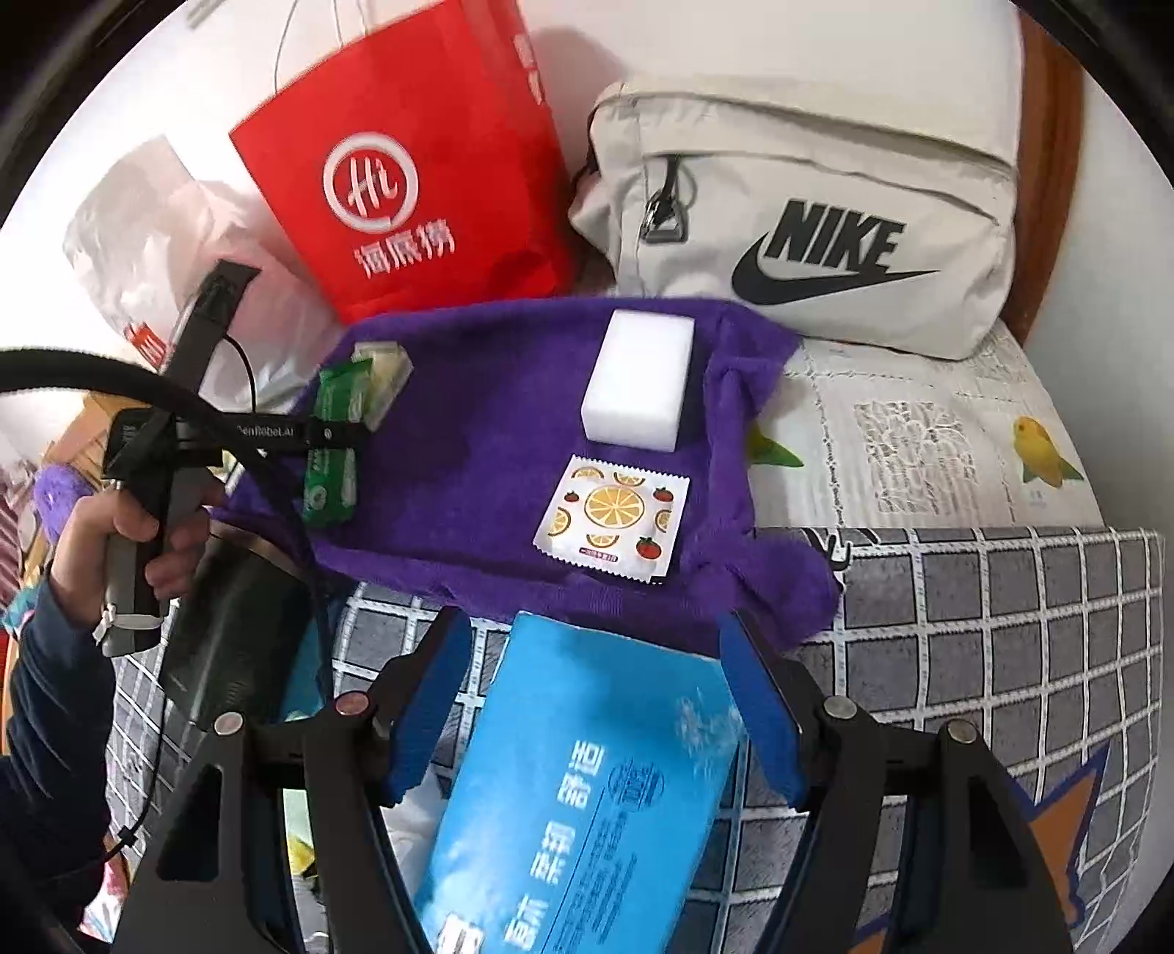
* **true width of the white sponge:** 0.05 m
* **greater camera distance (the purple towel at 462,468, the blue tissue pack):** the purple towel
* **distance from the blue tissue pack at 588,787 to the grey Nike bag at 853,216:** 0.32 m
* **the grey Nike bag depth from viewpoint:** 0.20 m
